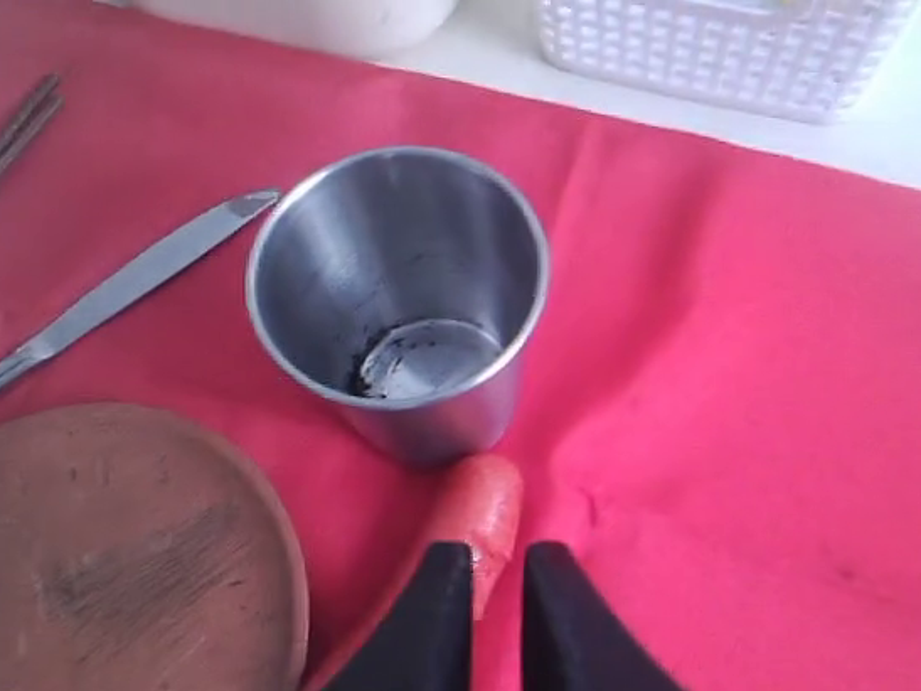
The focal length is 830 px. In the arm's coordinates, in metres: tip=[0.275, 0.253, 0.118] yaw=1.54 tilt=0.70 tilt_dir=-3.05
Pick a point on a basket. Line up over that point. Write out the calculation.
Basket: pixel (802, 59)
Spot straight below the gripper: (533, 637)
Error right in the image ~ 0.094 m
Error up in the image ~ 0.191 m
Image right, in the arm's axes = (cos(yaw), sin(yaw)) = (cos(1.54), sin(1.54)) = (0.031, 1.000)
Image up, in the arm's axes = (-sin(yaw), cos(yaw)) = (-1.000, 0.031)
Move = error right * image right + error up * image up = 0.094 * (0.031, 1.000) + 0.191 * (-1.000, 0.031) = (-0.188, 0.100) m
Target = tip + move = (0.275, 0.253) + (-0.188, 0.100) = (0.087, 0.353) m
Distance to move = sqrt((-0.188)**2 + 0.100**2) = 0.213 m
Already lined up (within 0.02 m)? 0.213 >= 0.02, so no
